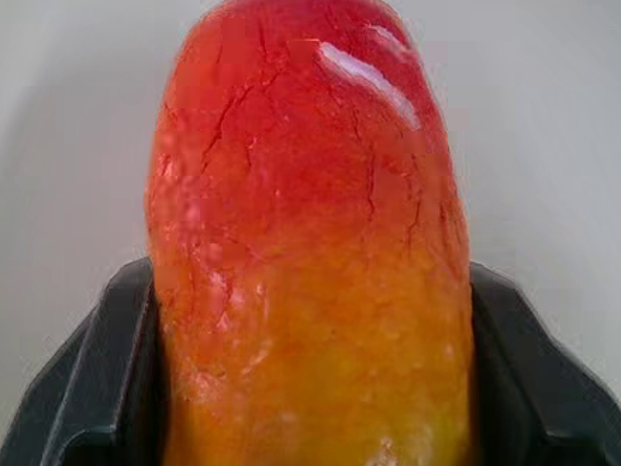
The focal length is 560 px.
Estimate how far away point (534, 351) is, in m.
0.062
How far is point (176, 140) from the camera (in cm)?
7.2
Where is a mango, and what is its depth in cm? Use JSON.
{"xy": [306, 218], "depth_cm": 6.2}
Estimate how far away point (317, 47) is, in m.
0.073
